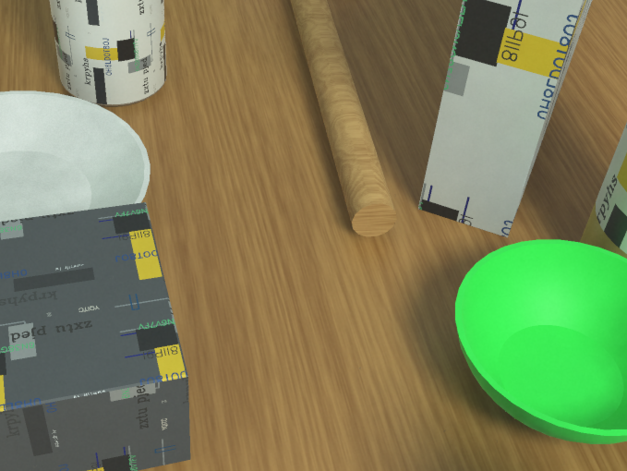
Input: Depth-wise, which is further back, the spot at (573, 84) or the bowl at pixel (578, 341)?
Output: the spot at (573, 84)
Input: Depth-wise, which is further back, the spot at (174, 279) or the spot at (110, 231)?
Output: the spot at (174, 279)
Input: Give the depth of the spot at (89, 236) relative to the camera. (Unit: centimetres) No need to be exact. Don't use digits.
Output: forty-one centimetres
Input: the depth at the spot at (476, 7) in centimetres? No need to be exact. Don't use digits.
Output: forty-three centimetres
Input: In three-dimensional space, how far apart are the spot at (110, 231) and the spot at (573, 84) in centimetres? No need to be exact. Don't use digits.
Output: thirty-six centimetres
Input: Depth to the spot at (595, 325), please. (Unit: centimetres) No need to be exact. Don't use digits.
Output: forty-six centimetres
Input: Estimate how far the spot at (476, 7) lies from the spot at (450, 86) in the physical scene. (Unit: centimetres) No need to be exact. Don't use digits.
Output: five centimetres
